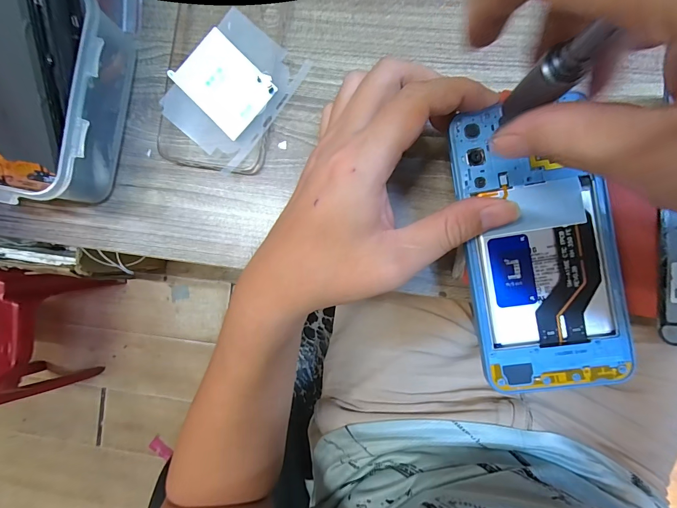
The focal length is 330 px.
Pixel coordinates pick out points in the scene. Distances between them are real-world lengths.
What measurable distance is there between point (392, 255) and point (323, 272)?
3.9cm

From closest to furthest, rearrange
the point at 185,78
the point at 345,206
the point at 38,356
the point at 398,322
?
the point at 345,206 < the point at 185,78 < the point at 398,322 < the point at 38,356

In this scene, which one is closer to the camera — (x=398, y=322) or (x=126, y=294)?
(x=398, y=322)

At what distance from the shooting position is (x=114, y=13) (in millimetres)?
249

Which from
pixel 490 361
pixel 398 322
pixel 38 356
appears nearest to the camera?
pixel 490 361

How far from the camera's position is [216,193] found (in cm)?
25.0

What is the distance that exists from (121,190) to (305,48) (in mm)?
177

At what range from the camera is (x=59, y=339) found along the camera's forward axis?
1.03 m

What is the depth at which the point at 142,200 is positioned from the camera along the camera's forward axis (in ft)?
0.84

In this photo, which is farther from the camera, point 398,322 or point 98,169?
point 398,322

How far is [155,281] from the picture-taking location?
1034mm

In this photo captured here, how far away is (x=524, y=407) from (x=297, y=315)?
271 mm

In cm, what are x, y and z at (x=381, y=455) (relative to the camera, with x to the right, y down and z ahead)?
(4.4, 20.4, 33.5)

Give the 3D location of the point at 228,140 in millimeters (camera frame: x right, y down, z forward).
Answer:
(-80, -83, 242)

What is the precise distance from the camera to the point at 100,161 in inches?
9.50

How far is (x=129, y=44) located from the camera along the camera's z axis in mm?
249

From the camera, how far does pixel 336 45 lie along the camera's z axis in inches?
9.55

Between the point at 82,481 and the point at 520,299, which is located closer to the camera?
the point at 520,299

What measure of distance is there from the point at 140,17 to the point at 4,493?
1.56 metres

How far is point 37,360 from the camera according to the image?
3.329 ft

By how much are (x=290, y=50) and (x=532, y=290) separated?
230 mm

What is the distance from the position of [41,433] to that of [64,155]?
4.398 feet

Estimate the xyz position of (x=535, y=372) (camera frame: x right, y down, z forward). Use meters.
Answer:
(0.108, 0.065, 0.182)
